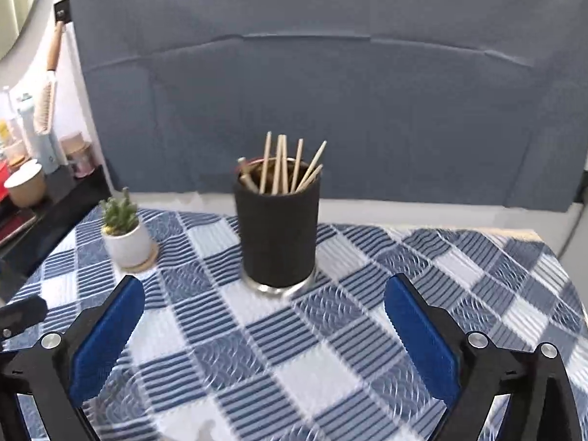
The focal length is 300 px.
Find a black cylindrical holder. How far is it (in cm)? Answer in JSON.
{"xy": [278, 227], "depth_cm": 34.0}
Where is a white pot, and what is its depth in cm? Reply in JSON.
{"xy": [130, 248], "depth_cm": 42.4}
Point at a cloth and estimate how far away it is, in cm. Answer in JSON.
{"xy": [230, 389], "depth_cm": 28.0}
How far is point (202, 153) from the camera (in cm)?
57.9
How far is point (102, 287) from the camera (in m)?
0.414
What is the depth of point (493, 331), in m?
0.282
